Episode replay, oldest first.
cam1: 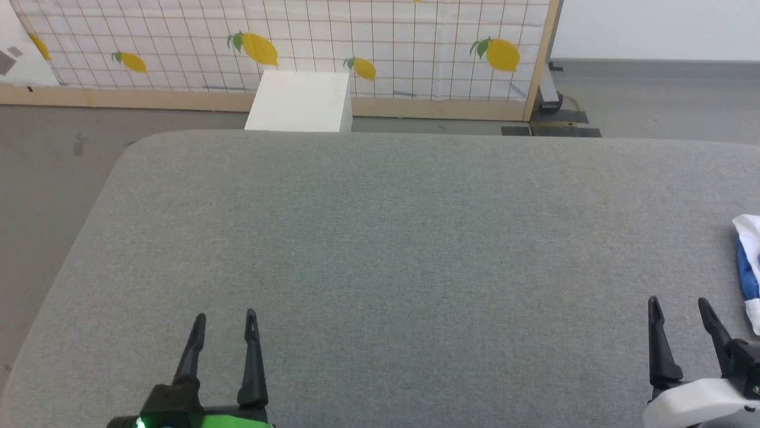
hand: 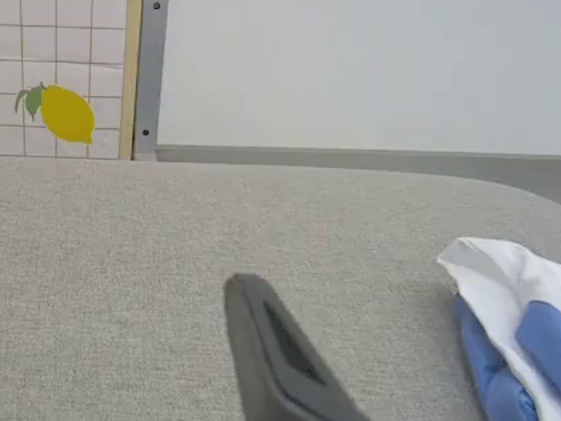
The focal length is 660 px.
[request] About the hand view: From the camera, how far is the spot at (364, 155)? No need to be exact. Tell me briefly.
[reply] About 1.29 meters.
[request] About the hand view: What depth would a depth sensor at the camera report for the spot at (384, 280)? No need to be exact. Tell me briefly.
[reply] Close to 0.39 meters.
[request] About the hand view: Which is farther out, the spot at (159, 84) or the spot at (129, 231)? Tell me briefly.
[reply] the spot at (159, 84)
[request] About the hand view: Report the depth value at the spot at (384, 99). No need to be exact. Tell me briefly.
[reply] Approximately 1.24 meters.
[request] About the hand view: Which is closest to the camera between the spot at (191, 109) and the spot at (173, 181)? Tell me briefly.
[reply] The spot at (173, 181), it seems.
